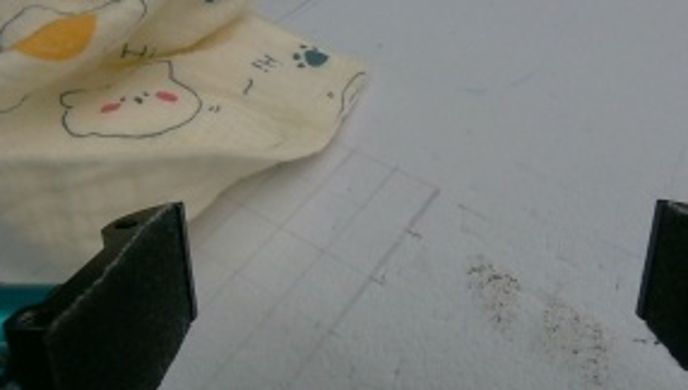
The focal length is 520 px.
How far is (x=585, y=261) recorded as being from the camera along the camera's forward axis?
0.177 meters

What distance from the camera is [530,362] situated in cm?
15.4

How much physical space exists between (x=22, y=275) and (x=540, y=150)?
0.200 m

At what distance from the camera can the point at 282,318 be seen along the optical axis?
0.167 m

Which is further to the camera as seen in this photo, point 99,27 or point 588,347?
point 99,27

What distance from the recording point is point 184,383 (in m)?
0.154

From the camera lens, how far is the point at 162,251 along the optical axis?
89 millimetres

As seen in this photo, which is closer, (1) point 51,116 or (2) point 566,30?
(1) point 51,116

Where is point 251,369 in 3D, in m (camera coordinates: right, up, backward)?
(-0.028, -0.052, -0.156)

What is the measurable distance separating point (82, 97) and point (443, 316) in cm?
15.8

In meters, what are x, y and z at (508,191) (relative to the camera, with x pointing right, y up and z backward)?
(0.064, 0.001, -0.201)

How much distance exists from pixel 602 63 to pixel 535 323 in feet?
0.507

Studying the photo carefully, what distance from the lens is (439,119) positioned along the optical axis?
0.754ft

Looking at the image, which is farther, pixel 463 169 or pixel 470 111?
pixel 470 111

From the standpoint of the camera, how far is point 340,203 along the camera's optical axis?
199 millimetres

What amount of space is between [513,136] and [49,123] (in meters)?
0.181

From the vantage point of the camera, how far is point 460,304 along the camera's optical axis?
0.168m

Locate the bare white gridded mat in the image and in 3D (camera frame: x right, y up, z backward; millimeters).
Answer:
(573, 99), at (105, 43, -236)
